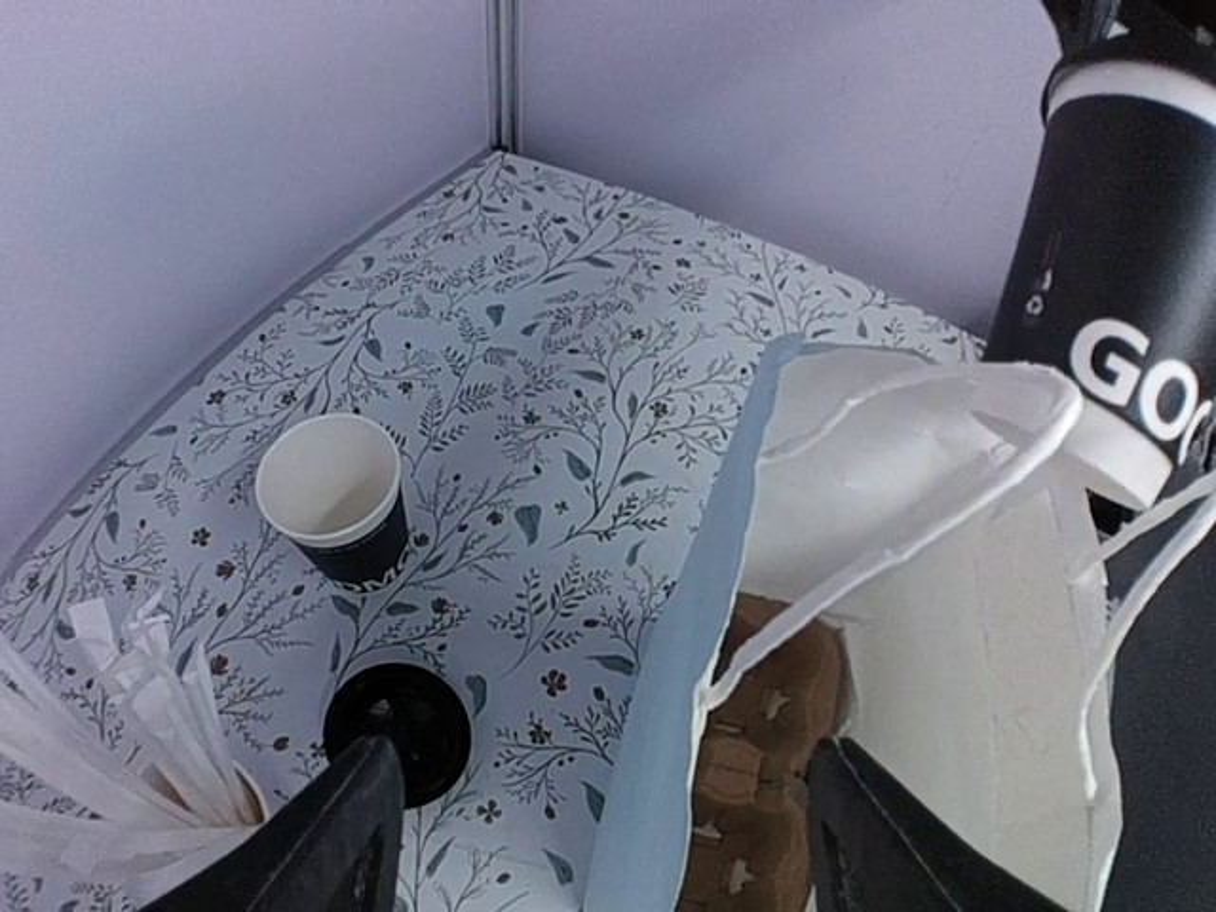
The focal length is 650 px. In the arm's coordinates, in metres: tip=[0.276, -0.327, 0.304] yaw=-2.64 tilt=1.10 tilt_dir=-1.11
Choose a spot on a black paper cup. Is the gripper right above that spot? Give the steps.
Black paper cup: pixel (327, 489)
Going straight down, the gripper lands at: (562, 846)
Error right in the picture ≈ -0.156 m
Error up in the picture ≈ 0.197 m
Picture right, in the arm's axes = (cos(yaw), sin(yaw)) = (cos(-2.64), sin(-2.64)) = (-0.877, -0.481)
Picture up, in the arm's axes = (-sin(yaw), cos(yaw)) = (0.481, -0.877)
Move = error right × picture right + error up × picture up = -0.156 × (-0.877, -0.481) + 0.197 × (0.481, -0.877) = (0.232, -0.098) m
Goal = tip + move = (0.276, -0.327) + (0.232, -0.098) = (0.508, -0.425) m
Distance to move = √(0.232² + (-0.098)²) = 0.252 m
Lined up (within 0.02 m)? 0.252 ≥ 0.02, so no
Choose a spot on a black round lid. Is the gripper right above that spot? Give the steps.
Black round lid: pixel (403, 703)
Going straight down, the gripper lands at: (562, 846)
Error right in the picture ≈ -0.099 m
Error up in the picture ≈ 0.081 m
Picture right, in the arm's axes = (cos(yaw), sin(yaw)) = (cos(-2.64), sin(-2.64)) = (-0.877, -0.481)
Picture up, in the arm's axes = (-sin(yaw), cos(yaw)) = (0.481, -0.877)
Move = error right × picture right + error up × picture up = -0.099 × (-0.877, -0.481) + 0.081 × (0.481, -0.877) = (0.126, -0.023) m
Goal = tip + move = (0.276, -0.327) + (0.126, -0.023) = (0.402, -0.350) m
Distance to move = √(0.126² + (-0.023)²) = 0.128 m
Lined up (within 0.02 m)? 0.128 ≥ 0.02, so no
